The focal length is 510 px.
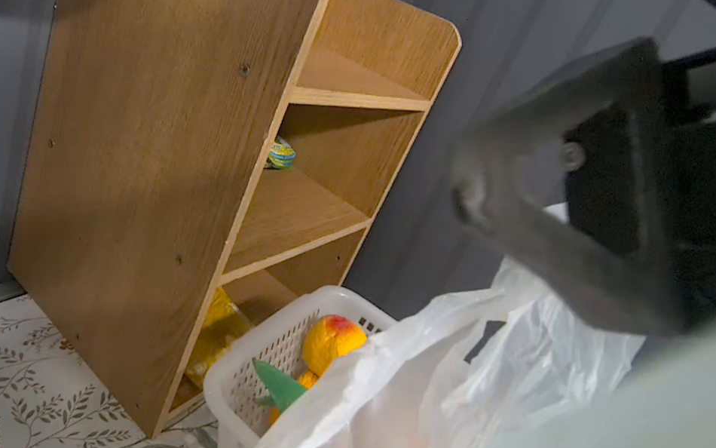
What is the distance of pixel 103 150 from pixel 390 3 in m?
0.373

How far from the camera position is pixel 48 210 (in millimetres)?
460

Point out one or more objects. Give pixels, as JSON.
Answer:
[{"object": "bright packet", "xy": [281, 154]}]

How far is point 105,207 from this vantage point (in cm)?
42.2

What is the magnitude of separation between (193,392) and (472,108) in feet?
1.445

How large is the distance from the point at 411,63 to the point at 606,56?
19.92 inches

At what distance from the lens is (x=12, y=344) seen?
1.441ft

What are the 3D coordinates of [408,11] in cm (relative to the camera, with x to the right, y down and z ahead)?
(5.1, -22.9, 60.6)

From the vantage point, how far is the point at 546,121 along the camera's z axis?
0.110m

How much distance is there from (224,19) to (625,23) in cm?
42.4

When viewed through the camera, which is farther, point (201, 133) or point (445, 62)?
point (445, 62)

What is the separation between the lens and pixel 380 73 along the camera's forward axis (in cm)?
63.1

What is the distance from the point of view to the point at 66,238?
0.452 m

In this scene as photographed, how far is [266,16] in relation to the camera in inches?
13.03

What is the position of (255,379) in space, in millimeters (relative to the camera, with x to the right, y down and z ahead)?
(-97, 135, 465)

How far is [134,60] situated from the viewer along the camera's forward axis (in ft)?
1.263

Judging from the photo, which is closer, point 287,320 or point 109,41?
point 109,41

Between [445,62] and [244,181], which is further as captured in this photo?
[445,62]
